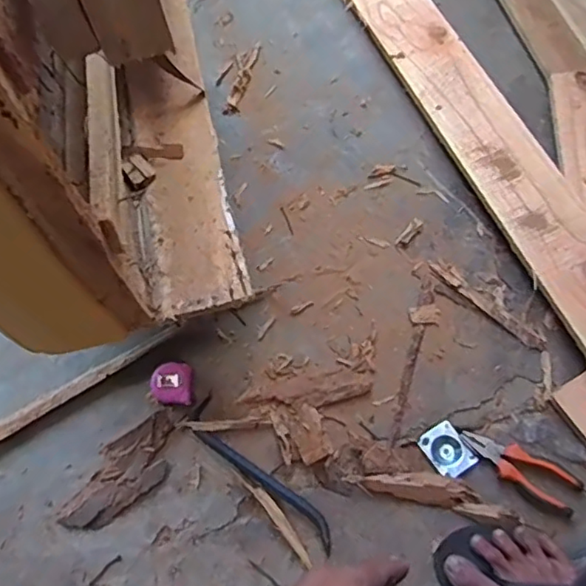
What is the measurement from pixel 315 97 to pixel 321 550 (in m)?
0.720

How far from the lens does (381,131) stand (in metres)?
0.990

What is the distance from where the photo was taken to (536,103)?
3.298 ft

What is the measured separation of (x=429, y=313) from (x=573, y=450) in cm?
26.5

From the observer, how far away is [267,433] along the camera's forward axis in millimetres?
814

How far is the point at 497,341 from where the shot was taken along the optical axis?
2.811 ft

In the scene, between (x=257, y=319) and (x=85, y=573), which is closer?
(x=85, y=573)

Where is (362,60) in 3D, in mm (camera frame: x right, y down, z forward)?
(123, -412, 1045)

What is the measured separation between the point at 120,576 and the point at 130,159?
554 mm

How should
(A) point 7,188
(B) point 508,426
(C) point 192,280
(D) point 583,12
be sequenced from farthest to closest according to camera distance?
(D) point 583,12
(B) point 508,426
(C) point 192,280
(A) point 7,188

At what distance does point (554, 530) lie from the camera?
75.1cm

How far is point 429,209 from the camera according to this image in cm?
94.1

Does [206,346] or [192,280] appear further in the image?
[206,346]

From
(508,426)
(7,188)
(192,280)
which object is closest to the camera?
(7,188)

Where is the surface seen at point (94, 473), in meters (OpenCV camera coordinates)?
(-0.270, 0.245, 0.795)

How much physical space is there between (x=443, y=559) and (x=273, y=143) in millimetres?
669

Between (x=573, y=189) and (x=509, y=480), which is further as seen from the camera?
(x=573, y=189)

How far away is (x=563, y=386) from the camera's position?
32.30 inches

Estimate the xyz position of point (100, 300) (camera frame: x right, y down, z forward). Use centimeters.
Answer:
(-21.0, 0.8, 64.1)

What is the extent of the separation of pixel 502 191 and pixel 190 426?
0.578m

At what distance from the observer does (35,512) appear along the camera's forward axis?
2.556ft

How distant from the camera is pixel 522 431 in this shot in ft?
2.663

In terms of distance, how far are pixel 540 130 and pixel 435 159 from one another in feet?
0.606
